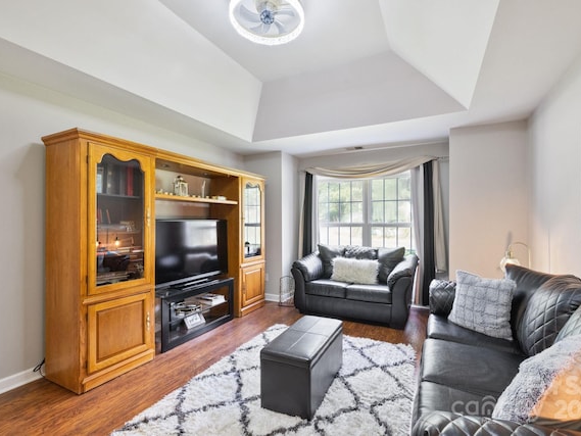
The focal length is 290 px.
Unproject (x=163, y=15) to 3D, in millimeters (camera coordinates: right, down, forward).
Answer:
(-993, -1596, 2359)

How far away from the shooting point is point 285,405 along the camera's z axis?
1867 millimetres

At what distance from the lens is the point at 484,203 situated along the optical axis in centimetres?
322

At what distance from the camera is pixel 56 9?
1.96m

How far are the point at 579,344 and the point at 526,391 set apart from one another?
0.26m

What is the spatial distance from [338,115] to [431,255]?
92.5 inches

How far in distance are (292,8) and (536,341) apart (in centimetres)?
263

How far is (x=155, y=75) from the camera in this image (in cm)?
261

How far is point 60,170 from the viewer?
239 cm

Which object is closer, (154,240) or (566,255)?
(566,255)

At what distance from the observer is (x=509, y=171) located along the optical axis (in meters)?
3.11

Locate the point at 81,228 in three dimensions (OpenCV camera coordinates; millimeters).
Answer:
(-1575, 78, 2292)

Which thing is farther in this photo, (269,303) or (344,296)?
(269,303)

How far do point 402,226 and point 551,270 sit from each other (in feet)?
6.96

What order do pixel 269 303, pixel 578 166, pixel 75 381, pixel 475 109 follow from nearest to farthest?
pixel 578 166
pixel 75 381
pixel 475 109
pixel 269 303

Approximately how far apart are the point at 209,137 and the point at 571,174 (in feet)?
11.9

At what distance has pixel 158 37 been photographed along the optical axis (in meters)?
2.44

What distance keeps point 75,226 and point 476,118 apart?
3.88 m

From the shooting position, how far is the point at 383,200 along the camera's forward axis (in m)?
4.58

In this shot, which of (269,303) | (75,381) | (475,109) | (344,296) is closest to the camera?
(75,381)

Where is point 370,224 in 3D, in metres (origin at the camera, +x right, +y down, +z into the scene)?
(1.30, 0.10, 4.67)

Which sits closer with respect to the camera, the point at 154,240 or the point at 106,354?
the point at 106,354

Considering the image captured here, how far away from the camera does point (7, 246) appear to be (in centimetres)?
236
